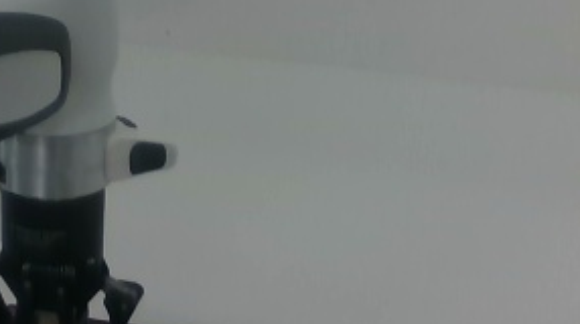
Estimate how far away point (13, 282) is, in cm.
89.9
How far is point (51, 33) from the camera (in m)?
0.769
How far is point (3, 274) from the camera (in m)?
0.899
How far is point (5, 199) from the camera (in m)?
0.858
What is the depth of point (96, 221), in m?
0.867
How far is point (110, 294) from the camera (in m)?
0.887
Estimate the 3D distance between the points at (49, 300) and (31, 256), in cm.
5.5
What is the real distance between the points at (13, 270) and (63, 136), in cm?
13.3
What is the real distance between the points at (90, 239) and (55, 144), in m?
0.085
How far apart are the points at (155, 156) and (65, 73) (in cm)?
11.4
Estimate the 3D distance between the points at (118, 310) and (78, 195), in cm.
9.3
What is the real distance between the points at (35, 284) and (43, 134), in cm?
13.4
